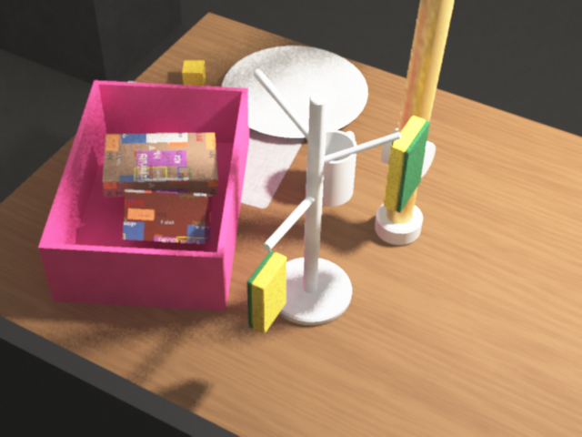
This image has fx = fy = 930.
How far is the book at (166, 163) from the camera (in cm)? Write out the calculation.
True size ~ 17.6 cm
Endpoints: (104, 165), (216, 163)
Size in the image = sqrt((216 - 104)**2 + (165 - 163)**2) = 112 px
Depth = focal length * true size / size in the image = 930 * 17.6 / 112 = 146.1 cm
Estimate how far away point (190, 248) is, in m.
1.473
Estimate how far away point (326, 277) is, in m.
1.423
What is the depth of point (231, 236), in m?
1.416
